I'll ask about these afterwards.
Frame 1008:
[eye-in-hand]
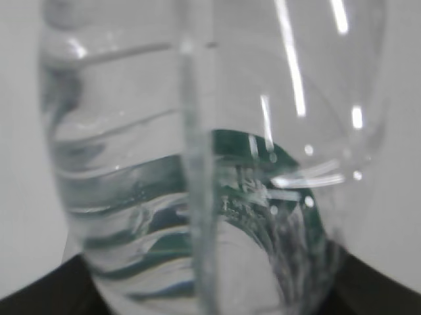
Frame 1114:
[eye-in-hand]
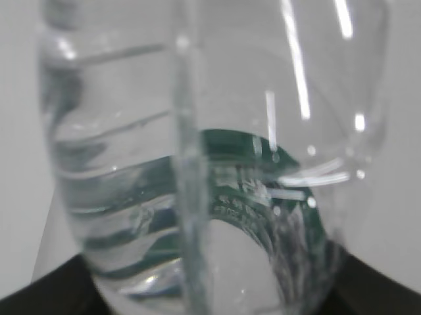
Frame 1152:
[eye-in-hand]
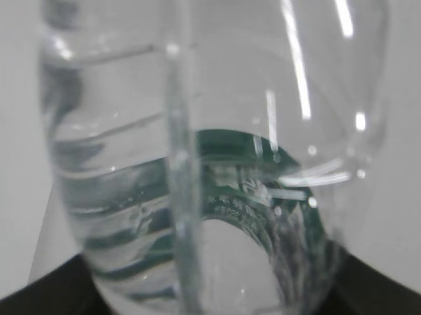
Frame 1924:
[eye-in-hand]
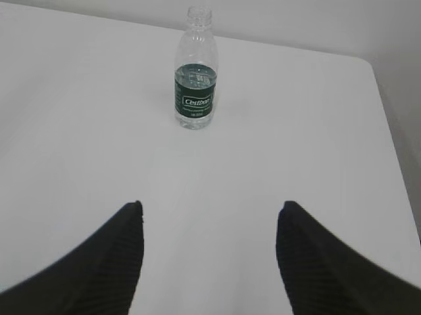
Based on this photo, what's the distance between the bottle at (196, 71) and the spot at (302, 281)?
35.1 centimeters
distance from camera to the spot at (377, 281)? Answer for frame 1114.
7.1 centimeters
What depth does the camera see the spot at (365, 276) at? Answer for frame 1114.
7.3 centimeters
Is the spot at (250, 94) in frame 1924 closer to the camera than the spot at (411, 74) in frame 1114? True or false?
false
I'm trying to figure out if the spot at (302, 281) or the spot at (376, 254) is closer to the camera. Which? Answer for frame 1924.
the spot at (302, 281)
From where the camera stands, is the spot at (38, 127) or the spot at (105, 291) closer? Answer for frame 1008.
the spot at (105, 291)
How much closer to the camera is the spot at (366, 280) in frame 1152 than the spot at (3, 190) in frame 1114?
30.9 centimeters
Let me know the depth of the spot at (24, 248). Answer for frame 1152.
42.1 centimeters
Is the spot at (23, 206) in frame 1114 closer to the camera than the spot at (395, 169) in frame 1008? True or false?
false
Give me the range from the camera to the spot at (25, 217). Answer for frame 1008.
36.4 centimeters
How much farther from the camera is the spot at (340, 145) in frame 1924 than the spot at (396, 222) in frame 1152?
16.2 centimeters
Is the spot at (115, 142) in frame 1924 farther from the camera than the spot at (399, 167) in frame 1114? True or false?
true
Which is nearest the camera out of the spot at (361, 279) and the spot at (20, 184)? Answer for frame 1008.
the spot at (361, 279)
